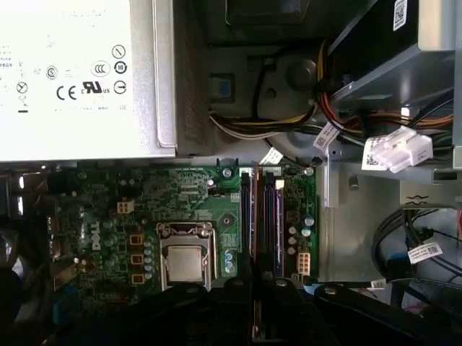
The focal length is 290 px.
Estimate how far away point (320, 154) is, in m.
0.26
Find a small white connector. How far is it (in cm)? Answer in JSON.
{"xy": [403, 149], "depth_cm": 13.4}
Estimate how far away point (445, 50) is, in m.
0.10
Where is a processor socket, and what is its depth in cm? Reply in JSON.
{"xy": [188, 243], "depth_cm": 25.6}
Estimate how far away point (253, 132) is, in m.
0.25
